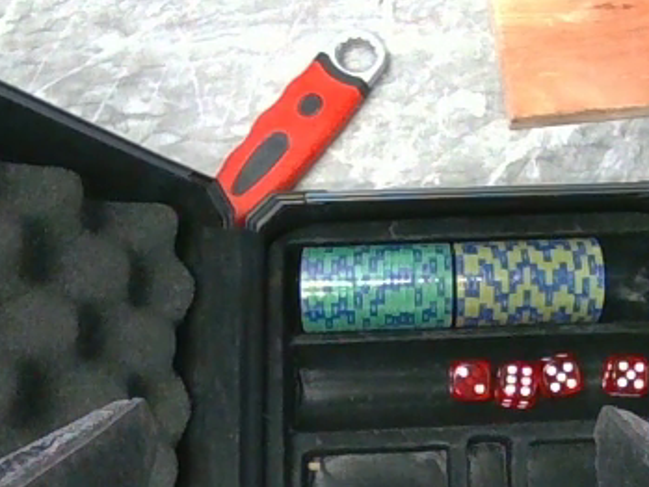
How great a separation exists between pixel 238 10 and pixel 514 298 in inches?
8.99

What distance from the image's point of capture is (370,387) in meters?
0.372

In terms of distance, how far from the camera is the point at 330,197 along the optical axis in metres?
0.369

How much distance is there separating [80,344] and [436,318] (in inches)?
5.95

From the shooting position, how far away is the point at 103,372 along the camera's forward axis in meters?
0.302

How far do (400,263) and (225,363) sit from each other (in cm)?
8.9

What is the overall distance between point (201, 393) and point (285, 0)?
0.235 metres

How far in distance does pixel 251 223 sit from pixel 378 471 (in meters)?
0.128

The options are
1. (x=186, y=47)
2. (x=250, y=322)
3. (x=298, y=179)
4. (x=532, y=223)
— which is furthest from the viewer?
(x=186, y=47)

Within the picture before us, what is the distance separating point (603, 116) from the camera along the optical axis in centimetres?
42.1

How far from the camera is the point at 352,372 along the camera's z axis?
0.374 meters

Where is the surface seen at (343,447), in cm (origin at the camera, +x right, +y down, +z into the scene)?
(0.9, 9.4, 36.3)

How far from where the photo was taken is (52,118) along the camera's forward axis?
0.291m

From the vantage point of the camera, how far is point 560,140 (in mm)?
424

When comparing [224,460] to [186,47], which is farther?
[186,47]

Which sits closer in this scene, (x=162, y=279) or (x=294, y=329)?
(x=162, y=279)

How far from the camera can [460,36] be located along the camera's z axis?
0.448 m

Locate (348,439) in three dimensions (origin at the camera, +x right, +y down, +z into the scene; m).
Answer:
(0.011, 0.091, 0.364)

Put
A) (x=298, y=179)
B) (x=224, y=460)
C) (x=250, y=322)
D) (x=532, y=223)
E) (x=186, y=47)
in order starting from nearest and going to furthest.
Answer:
(x=224, y=460), (x=250, y=322), (x=532, y=223), (x=298, y=179), (x=186, y=47)

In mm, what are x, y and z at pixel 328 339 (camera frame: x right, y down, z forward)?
(2, 44, 368)

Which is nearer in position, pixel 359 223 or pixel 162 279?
pixel 162 279

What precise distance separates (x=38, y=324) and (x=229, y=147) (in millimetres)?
178

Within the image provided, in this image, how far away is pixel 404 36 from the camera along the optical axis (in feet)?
1.477
